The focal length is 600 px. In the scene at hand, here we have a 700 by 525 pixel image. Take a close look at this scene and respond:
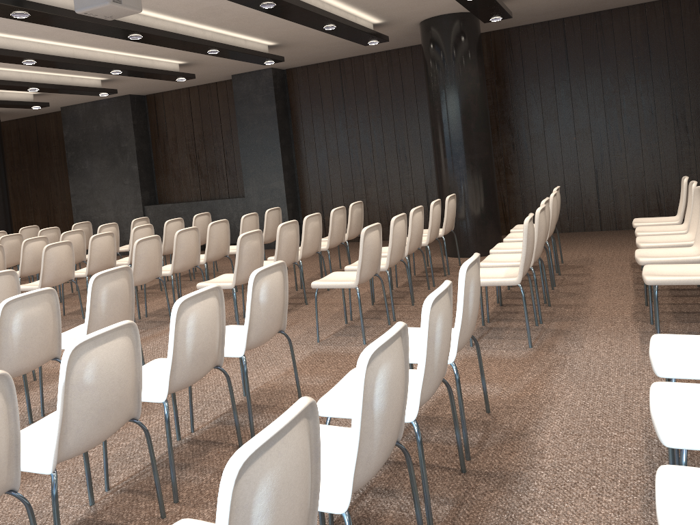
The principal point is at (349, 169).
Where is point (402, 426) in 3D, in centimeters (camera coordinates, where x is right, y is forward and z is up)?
(18, 207, -89)

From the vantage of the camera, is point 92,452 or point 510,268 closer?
point 92,452

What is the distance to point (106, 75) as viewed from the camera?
9434mm

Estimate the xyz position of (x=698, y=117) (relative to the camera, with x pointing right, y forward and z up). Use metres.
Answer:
(4.73, 8.14, 0.72)

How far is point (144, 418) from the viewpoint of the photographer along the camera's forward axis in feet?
12.0

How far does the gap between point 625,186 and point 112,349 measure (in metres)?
7.93

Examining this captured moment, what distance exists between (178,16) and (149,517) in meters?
5.07

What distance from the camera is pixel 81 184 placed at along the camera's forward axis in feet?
40.6

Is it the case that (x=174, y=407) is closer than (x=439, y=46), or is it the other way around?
(x=174, y=407)

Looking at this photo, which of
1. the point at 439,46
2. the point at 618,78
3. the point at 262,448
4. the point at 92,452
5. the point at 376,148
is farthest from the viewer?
the point at 376,148

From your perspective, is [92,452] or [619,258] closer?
[92,452]

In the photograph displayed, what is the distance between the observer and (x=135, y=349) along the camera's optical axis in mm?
2464

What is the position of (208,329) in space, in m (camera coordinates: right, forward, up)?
(-0.68, 2.87, -0.76)

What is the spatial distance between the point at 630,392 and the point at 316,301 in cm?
238

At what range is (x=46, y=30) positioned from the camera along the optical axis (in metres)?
6.41

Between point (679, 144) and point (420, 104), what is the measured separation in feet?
12.4

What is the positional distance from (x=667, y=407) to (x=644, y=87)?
7.25 m

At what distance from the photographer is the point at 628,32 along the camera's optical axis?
8.42 m

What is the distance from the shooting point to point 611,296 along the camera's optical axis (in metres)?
5.23

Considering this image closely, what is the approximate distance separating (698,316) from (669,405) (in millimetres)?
2759

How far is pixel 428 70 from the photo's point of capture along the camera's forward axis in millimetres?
7950

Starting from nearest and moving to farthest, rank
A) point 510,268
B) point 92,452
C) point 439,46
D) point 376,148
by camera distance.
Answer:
point 92,452 → point 510,268 → point 439,46 → point 376,148

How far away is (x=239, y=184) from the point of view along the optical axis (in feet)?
36.9
